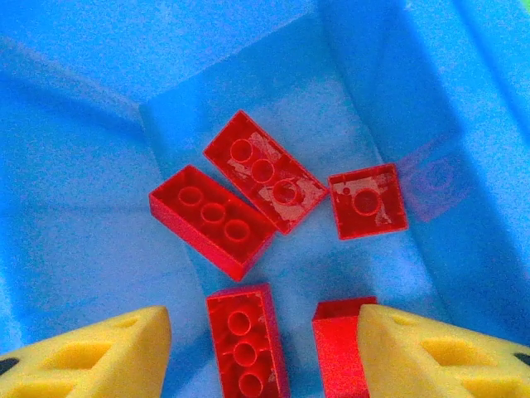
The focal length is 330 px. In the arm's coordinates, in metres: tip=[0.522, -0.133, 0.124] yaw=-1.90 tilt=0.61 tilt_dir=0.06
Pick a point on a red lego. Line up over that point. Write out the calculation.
Red lego: at (266, 173)
Spot straight below the gripper: (304, 278)
Offset right in the image ~ -0.016 m
Offset up in the image ~ 0.057 m
Image right, in the arm's axes = (cos(yaw), sin(yaw)) = (cos(-1.90), sin(-1.90)) = (-0.323, -0.946)
Image up, in the arm's axes = (-sin(yaw), cos(yaw)) = (0.946, -0.323)
Move = offset right * image right + offset up * image up = -0.016 * (-0.323, -0.946) + 0.057 * (0.946, -0.323) = (0.059, -0.003) m
Goal = tip + move = (0.522, -0.133) + (0.059, -0.003) = (0.581, -0.136) m
Distance to move = sqrt(0.059**2 + (-0.003)**2) = 0.059 m
Lined up before the move (within 0.02 m)? 0.059 >= 0.02, so no
